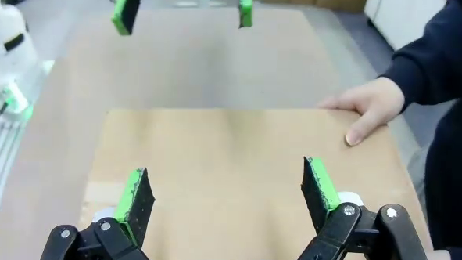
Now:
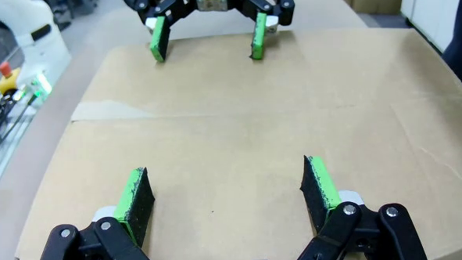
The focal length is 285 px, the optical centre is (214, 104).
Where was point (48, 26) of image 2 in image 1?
[22, 35]
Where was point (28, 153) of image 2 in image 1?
[20, 189]
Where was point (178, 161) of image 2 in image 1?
[192, 251]
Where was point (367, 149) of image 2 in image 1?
hidden
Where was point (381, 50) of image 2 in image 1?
[349, 137]
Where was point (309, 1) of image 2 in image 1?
[283, 28]
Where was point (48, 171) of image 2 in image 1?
hidden
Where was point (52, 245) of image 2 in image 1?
on the gripper
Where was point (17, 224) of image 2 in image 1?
out of view
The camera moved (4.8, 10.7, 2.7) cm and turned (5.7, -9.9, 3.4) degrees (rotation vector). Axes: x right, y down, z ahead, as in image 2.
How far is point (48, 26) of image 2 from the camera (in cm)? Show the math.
Match in image 1: (22, 35)
Lens distortion: too large to triangulate
Estimated depth ≈ 56.8 cm
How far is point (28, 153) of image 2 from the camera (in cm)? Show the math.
Match in image 1: (20, 189)
Lens distortion: too large to triangulate
Estimated depth ≈ 34.4 cm
